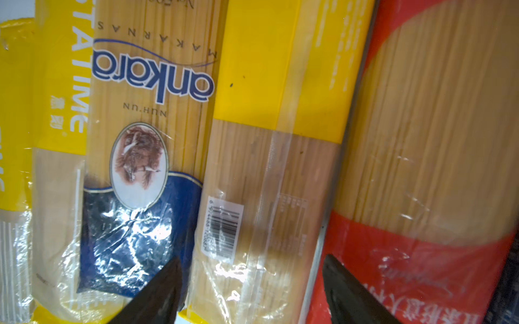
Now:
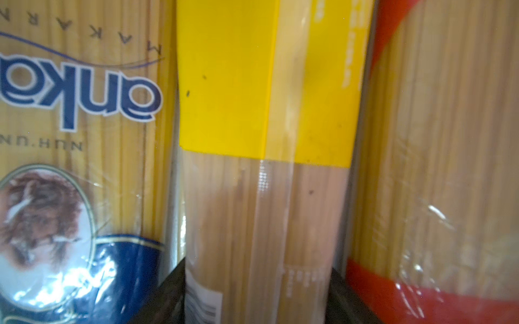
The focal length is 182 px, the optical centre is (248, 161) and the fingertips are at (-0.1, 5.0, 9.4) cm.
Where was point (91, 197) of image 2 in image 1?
[167, 146]
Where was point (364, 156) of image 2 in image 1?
[350, 138]
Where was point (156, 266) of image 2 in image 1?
[199, 197]
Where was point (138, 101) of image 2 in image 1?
[199, 88]
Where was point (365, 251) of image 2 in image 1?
[342, 203]
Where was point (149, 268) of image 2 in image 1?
[195, 197]
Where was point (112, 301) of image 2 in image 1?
[173, 212]
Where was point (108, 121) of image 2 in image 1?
[181, 99]
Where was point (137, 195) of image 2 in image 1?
[193, 149]
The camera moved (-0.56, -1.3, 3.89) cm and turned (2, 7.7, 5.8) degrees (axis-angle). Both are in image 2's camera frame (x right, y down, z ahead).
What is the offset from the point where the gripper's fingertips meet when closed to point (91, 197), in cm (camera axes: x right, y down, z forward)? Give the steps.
In image 1: (167, 146)
Lens distortion: small
Without the rotation = (167, 146) rotated by (-2, -7.7, -5.8) degrees = (135, 162)
Shift in x = 135 - 91 = 44 px
Pixels from centre = 135 - 248 = -113 px
Depth = (focal length * move right - pixels from centre * move ahead) / shift = (182 * (-0.56) - (-113) * 3.89) / 44 = (-101.92 - (-439.57)) / 44 = 337.65 / 44 = 7.7 cm
Right of the camera = (x - centre x) * depth / focal length = (91 - 248) * 7.7 / 182 = -6.6 cm
Down from the camera = (y - centre y) * depth / focal length = (197 - 161) * 7.7 / 182 = 1.5 cm
From the fingertips = (right, down, depth) - fingertips = (-6.6, 1.5, 7.7) - (-0.1, 5.0, 9.4) = (-6.5, -3.5, -1.7) cm
Would closing now pinch that exact spot? no
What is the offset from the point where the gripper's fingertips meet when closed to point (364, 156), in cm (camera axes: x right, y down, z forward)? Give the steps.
In image 1: (350, 138)
Lens distortion: small
Without the rotation = (350, 138) rotated by (-2, -7.7, -5.8) degrees = (317, 137)
Shift in x = 317 - 364 = -47 px
Pixels from centre = 317 - 248 = 69 px
Depth = (focal length * move right - pixels from centre * move ahead) / shift = (182 * (-0.56) - 69 * 3.89) / (-47) = (-101.92 - 268.41) / (-47) = -370.33 / (-47) = 7.9 cm
Right of the camera = (x - centre x) * depth / focal length = (364 - 248) * 7.9 / 182 = 5.0 cm
Down from the camera = (y - centre y) * depth / focal length = (156 - 161) * 7.9 / 182 = -0.2 cm
From the fingertips = (right, down, depth) - fingertips = (5.0, -0.2, 7.9) - (-0.1, 5.0, 9.4) = (5.1, -5.2, -1.5) cm
Would closing now pinch that exact spot? no
